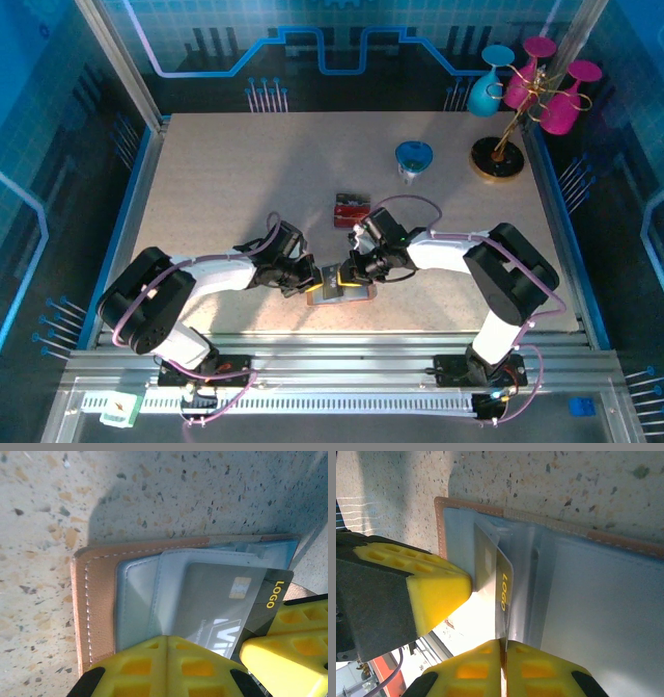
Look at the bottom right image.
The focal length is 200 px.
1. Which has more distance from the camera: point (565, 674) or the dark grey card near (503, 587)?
dark grey card near (503, 587)
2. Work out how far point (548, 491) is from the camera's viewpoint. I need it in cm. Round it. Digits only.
8
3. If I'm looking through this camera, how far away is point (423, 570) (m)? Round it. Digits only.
0.11
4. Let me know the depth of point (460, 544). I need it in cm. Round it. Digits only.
13
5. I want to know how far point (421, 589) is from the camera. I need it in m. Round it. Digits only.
0.10
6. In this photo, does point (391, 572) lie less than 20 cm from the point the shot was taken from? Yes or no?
Yes.
